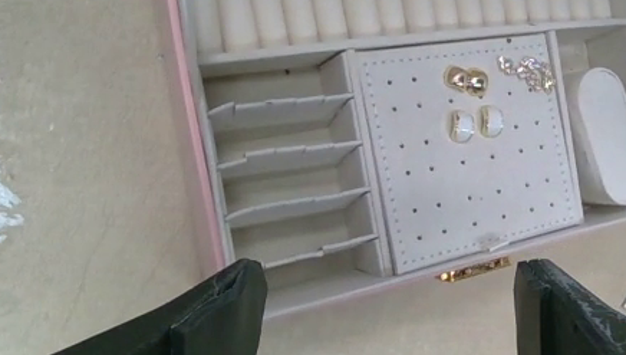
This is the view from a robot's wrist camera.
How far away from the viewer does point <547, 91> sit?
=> 28.5 centimeters
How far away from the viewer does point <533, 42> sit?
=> 28.6 centimeters
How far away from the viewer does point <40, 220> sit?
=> 30.2 centimeters
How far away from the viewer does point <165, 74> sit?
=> 31.5 centimeters
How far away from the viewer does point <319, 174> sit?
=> 26.9 centimeters
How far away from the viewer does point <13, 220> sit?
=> 30.0 centimeters
